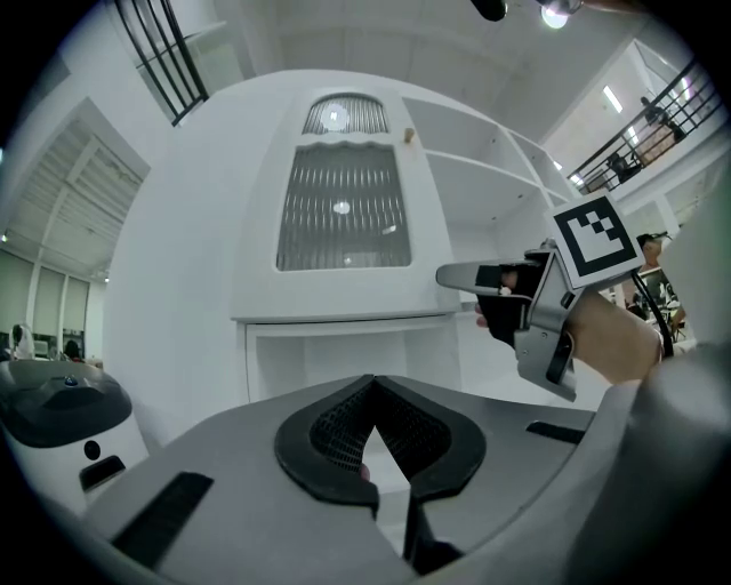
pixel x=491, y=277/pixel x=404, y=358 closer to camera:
pixel x=491, y=277
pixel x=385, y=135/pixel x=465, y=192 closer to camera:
pixel x=385, y=135
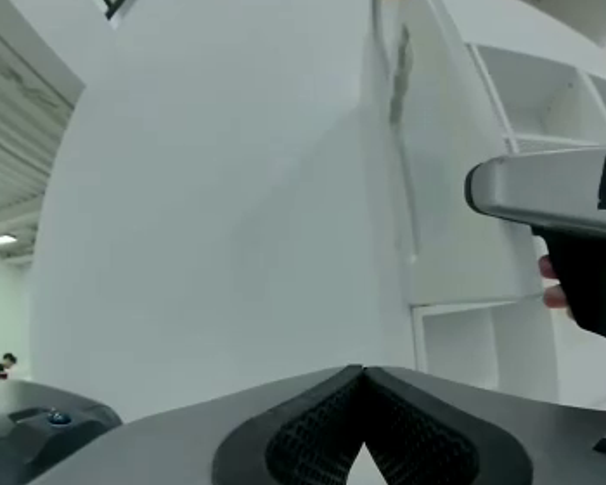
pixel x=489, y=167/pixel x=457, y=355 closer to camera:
pixel x=489, y=167
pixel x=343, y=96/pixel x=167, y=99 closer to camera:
pixel x=343, y=96
